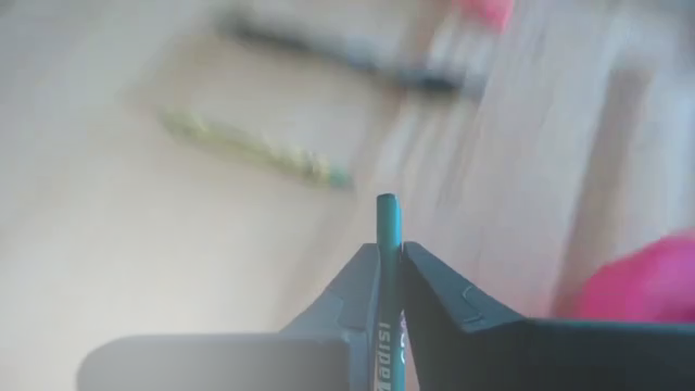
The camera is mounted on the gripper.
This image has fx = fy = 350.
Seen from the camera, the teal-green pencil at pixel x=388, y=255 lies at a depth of 97 millimetres.
